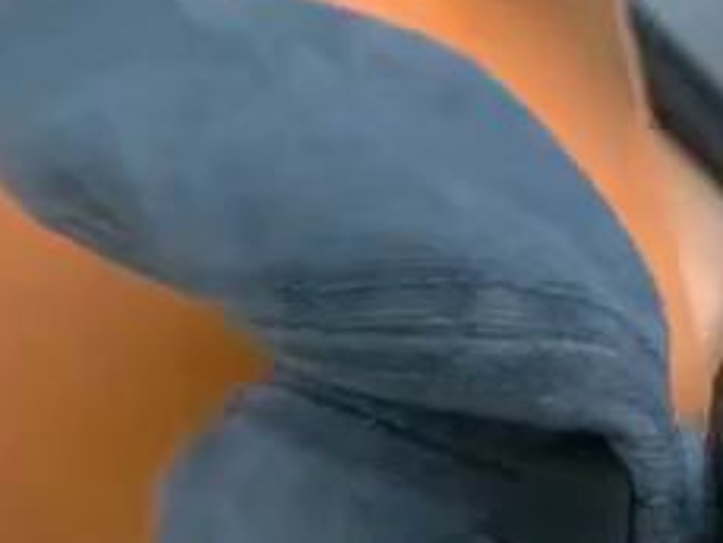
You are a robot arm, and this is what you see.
> Tell me which of the point at <389, 358> and the point at <108, 26> sits nearer to the lens.
the point at <389, 358>
> Could you estimate how much farther the point at <39, 434> is from the camera than the hat at pixel <329, 263>?
11.5 centimeters
> Please estimate how far the point at <389, 358> lies from the hat at pixel <329, 263>.
1.2 centimeters
> In this picture, how far from the camera is the point at <705, 513>?
9.2 centimeters
> Would you say the point at <443, 190> or the point at <525, 67> is farther from the camera?
the point at <525, 67>
> What's the straight distance from the point at <108, 26> over to the point at <525, 67>?
19.3 centimeters
> How much distance lies between the point at <705, 513> and the point at <569, 288>, point to point?
2.7 centimeters
